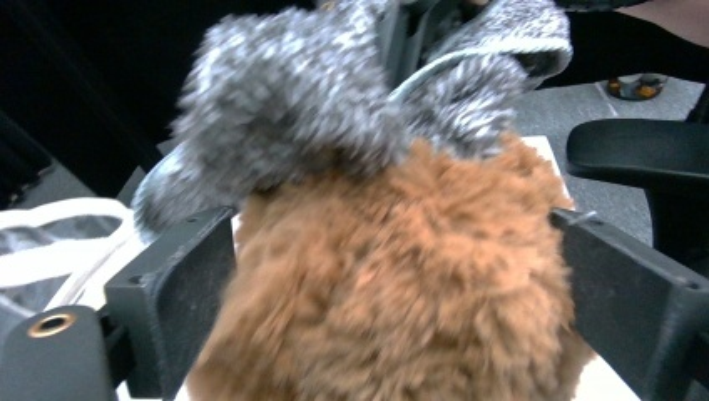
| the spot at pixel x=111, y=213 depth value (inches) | 8.3 |
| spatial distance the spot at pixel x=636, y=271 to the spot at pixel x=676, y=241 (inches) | 17.6 |
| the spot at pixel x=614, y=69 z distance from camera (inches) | 47.6 |
